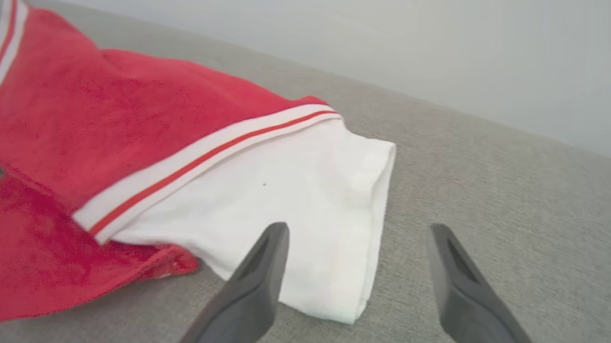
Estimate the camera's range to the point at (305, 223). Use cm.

19 cm

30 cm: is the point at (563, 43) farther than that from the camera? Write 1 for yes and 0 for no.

1

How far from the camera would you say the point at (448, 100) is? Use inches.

21 in

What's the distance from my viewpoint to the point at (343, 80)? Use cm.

36 cm

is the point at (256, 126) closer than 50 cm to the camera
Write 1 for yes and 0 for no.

1

